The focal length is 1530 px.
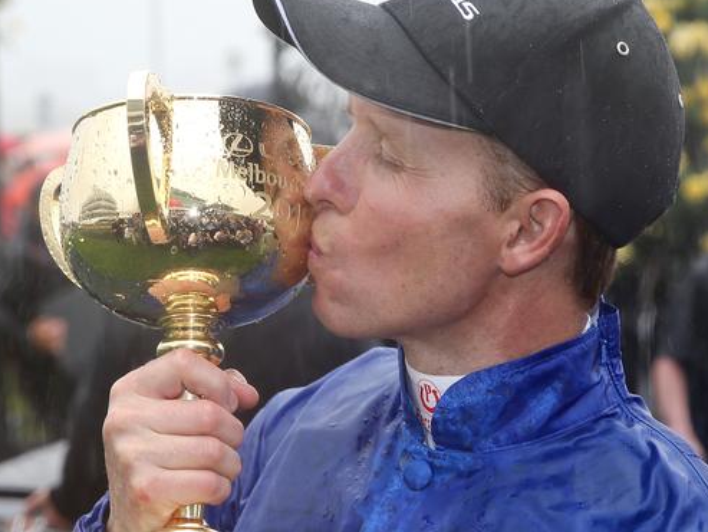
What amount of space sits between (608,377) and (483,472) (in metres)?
0.19

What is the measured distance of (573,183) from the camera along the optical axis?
163 centimetres

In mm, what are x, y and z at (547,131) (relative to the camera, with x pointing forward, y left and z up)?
(1596, -203, 141)

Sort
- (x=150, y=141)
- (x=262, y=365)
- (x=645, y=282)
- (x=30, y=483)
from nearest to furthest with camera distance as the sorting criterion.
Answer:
(x=150, y=141), (x=262, y=365), (x=30, y=483), (x=645, y=282)

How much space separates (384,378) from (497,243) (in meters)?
0.29

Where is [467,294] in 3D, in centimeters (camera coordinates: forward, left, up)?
(165, -12, -3)

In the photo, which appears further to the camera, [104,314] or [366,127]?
[104,314]

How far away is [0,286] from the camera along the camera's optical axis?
8.57 m

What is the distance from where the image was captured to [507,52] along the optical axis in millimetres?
1572

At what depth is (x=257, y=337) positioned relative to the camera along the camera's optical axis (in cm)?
353

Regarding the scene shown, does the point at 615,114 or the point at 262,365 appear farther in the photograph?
the point at 262,365

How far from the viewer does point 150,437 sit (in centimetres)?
154

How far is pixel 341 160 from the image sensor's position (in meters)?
1.64

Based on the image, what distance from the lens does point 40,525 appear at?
15.3 feet

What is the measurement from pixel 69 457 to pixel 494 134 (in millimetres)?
2433

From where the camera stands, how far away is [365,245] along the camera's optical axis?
162 cm

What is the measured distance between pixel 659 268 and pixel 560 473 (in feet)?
17.7

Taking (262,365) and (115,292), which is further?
(262,365)

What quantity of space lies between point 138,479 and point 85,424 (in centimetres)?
224

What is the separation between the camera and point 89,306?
5273 mm

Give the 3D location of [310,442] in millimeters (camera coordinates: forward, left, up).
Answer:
(1777, 50, -205)

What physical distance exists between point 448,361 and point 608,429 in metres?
0.20

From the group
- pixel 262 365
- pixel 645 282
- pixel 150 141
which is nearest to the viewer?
pixel 150 141
